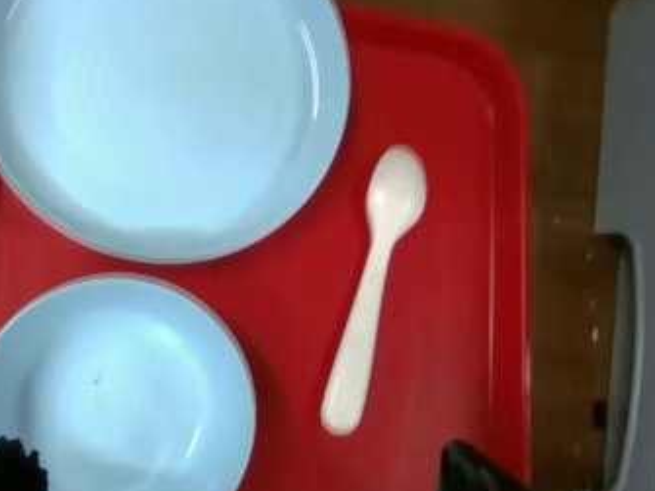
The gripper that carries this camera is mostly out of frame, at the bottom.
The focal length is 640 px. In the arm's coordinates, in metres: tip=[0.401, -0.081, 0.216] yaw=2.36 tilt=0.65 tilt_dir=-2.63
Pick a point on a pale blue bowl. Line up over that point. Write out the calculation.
Pale blue bowl: pixel (108, 423)
Spot straight below the gripper: (143, 388)
Offset right in the picture: about -0.016 m
Offset up in the picture: about -0.016 m
Picture right, in the arm's axes = (cos(yaw), sin(yaw)) = (cos(2.36), sin(2.36)) = (-0.710, 0.704)
Picture up, in the arm's axes = (-sin(yaw), cos(yaw)) = (-0.704, -0.710)
Move = offset right * picture right + offset up * picture up = -0.016 * (-0.710, 0.704) + (-0.016) * (-0.704, -0.710) = (0.023, 0.000) m
Target = tip + move = (0.401, -0.081) + (0.023, 0.000) = (0.424, -0.081) m
Length of the move = sqrt(0.023^2 + 0.000^2) = 0.023 m
Lined up already (within 0.02 m)? 0.023 >= 0.02, so no
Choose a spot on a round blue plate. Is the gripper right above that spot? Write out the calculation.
Round blue plate: pixel (157, 71)
Spot straight below the gripper: (143, 388)
Offset right in the picture: about 0.000 m
Offset up in the picture: about 0.161 m
Picture right, in the arm's axes = (cos(yaw), sin(yaw)) = (cos(2.36), sin(2.36)) = (-0.710, 0.704)
Picture up, in the arm's axes = (-sin(yaw), cos(yaw)) = (-0.704, -0.710)
Move = offset right * picture right + offset up * picture up = 0.000 * (-0.710, 0.704) + 0.161 * (-0.704, -0.710) = (-0.113, -0.114) m
Target = tip + move = (0.401, -0.081) + (-0.113, -0.114) = (0.288, -0.195) m
Length of the move = sqrt((-0.113)^2 + (-0.114)^2) = 0.161 m
Lined up (within 0.02 m)? 0.161 >= 0.02, so no
